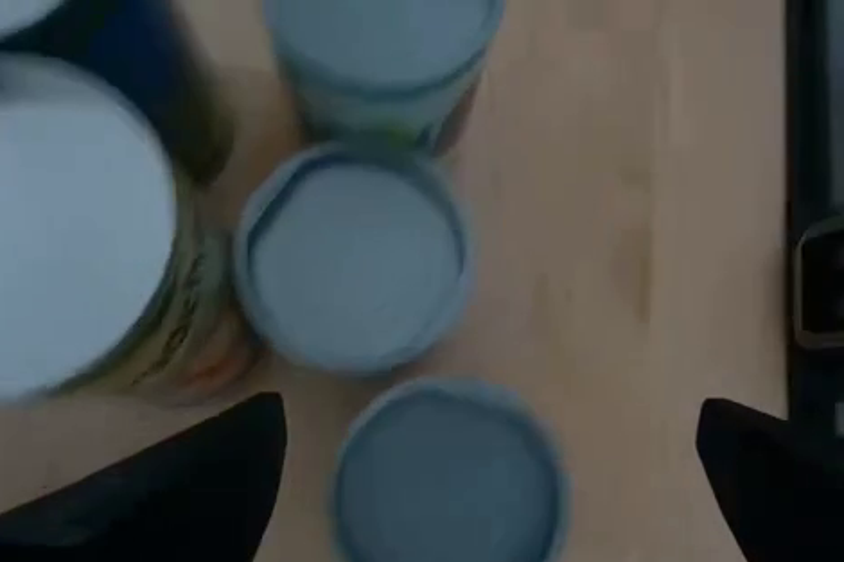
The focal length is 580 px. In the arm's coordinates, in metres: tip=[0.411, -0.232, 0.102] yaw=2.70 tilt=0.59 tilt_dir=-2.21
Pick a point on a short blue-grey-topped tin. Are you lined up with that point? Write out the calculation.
Short blue-grey-topped tin: pixel (383, 56)
Where the gripper would land: (466, 441)
Offset right in the picture ≈ -0.025 m
Offset up in the picture ≈ 0.095 m
Picture right, in the arm's axes = (cos(yaw), sin(yaw)) = (cos(2.70), sin(2.70)) = (-0.904, 0.427)
Picture up, in the arm's axes = (-sin(yaw), cos(yaw)) = (-0.427, -0.904)
Move = offset right × picture right + offset up × picture up = -0.025 × (-0.904, 0.427) + 0.095 × (-0.427, -0.904) = (-0.018, -0.097) m
New position = tip + move = (0.411, -0.232) + (-0.018, -0.097) = (0.393, -0.329) m
Length of the move = √((-0.018)² + (-0.097)²) = 0.099 m
Lined up (within 0.02 m)? 0.099 ≥ 0.02, so no
